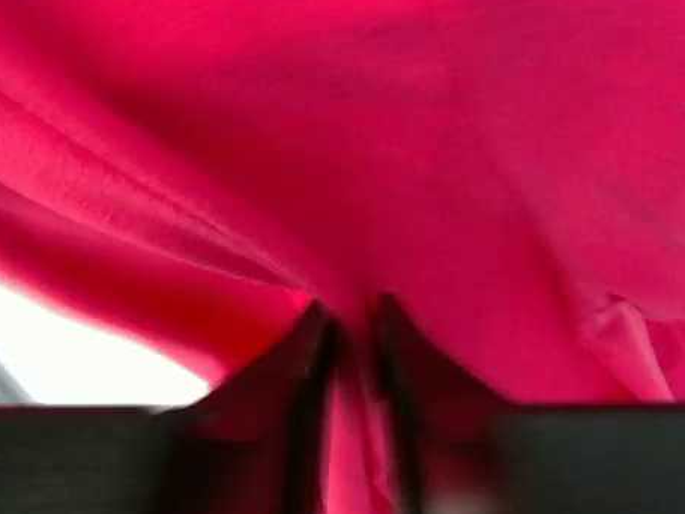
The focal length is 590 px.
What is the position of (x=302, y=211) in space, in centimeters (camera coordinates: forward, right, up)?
(14.0, -0.9, 1.1)

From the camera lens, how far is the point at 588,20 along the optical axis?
0.122 meters

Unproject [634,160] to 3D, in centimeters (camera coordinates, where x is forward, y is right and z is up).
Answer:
(13.6, 6.9, 2.3)

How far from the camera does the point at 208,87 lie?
12.9 cm

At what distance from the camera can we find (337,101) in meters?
0.132

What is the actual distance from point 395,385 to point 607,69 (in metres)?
0.087

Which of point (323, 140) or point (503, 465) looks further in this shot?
point (323, 140)

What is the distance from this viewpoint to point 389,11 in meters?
0.121

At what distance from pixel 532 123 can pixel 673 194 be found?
0.135ft

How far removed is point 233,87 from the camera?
12.9cm

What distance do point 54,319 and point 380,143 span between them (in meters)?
0.369

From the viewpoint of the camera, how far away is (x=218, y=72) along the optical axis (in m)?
0.127

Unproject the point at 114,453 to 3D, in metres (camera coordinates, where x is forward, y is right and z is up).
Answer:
(0.034, -0.013, -0.011)

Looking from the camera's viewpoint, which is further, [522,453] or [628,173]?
[628,173]

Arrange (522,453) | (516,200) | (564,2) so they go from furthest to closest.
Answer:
(516,200)
(564,2)
(522,453)

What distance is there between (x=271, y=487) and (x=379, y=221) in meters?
0.097

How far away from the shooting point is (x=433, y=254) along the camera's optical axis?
0.147 m

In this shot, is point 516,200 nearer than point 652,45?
No

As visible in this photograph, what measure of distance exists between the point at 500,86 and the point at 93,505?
120 millimetres

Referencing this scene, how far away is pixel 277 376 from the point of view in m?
0.093

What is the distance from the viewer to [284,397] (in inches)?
3.33

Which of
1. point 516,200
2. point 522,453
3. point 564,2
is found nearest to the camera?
point 522,453

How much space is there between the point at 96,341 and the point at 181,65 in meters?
0.332
